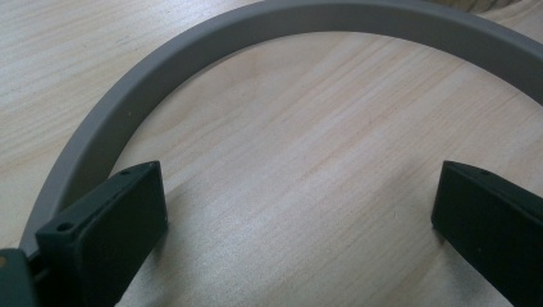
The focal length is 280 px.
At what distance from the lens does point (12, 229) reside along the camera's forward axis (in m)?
0.096

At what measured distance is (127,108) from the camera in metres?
0.106

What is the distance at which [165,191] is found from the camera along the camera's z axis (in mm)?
102

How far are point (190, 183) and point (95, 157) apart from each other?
34mm

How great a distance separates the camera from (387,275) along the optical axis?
0.293 feet

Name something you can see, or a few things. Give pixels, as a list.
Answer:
- ring (192, 58)

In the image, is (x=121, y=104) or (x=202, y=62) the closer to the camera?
(x=121, y=104)

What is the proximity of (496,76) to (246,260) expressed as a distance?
0.453 ft

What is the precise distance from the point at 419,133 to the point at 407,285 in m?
0.059

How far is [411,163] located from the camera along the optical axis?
0.353 feet

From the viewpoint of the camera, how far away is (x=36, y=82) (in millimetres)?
125

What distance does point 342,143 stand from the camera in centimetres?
11.1

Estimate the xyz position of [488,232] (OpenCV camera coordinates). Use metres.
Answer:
(0.054, 0.019, 0.068)

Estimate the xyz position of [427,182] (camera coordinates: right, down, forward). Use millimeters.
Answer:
(58, 11, 104)

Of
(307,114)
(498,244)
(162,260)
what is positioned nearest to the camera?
(498,244)

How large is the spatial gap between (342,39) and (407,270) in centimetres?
10.8

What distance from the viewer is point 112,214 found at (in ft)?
0.201

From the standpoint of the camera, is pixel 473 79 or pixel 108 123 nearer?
pixel 108 123
